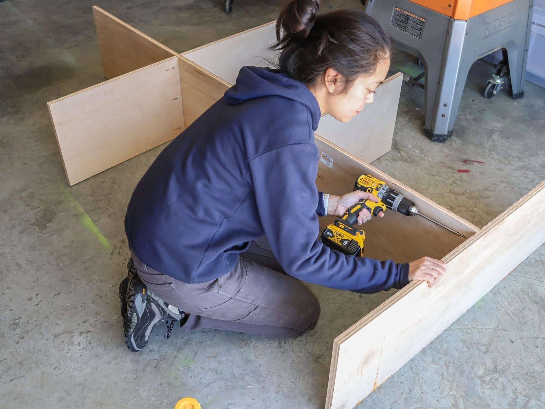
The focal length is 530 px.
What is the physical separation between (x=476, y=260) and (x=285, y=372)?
73cm

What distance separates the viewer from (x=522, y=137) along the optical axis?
280 centimetres

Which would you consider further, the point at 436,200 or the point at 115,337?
the point at 436,200

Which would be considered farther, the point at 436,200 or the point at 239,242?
the point at 436,200

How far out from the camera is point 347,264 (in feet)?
4.70

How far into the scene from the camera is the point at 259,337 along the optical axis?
1877mm

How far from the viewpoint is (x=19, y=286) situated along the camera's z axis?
2023 mm

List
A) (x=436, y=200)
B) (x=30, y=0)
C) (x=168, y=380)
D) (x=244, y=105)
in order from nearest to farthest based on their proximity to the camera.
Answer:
(x=244, y=105), (x=168, y=380), (x=436, y=200), (x=30, y=0)

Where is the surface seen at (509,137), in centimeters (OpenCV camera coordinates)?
(127, -36, 281)

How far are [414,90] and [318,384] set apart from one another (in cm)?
210

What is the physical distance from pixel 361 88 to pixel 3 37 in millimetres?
3231

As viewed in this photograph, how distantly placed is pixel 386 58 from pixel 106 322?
1325mm

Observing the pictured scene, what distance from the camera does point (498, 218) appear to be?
1685 millimetres

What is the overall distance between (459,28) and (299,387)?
183cm

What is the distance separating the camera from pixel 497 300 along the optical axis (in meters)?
2.00

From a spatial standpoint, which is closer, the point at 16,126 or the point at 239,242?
the point at 239,242

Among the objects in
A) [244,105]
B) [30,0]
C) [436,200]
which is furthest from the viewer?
[30,0]

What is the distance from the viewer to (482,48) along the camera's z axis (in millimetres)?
2660

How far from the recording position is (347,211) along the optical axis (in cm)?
180

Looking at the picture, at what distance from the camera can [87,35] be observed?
372 centimetres

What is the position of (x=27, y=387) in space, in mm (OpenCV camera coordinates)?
(-795, 593, 1715)

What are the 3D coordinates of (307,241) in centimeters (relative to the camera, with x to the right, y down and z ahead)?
(9, 9, 136)

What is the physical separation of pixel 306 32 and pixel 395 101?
4.32ft
